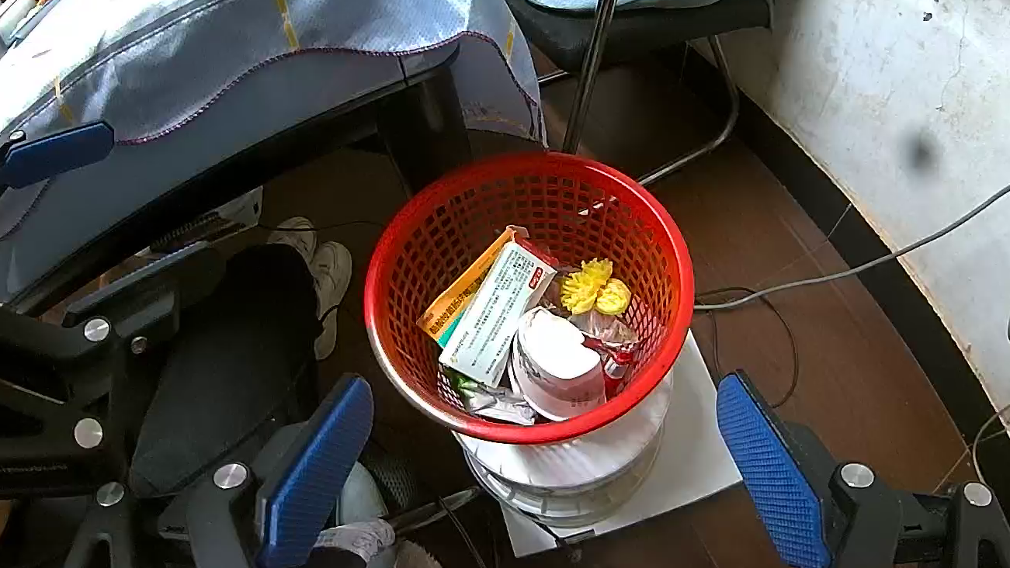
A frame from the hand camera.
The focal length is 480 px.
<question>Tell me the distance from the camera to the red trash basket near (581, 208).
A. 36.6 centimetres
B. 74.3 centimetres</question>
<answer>A</answer>
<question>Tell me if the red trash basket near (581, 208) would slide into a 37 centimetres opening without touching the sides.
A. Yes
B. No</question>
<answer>A</answer>
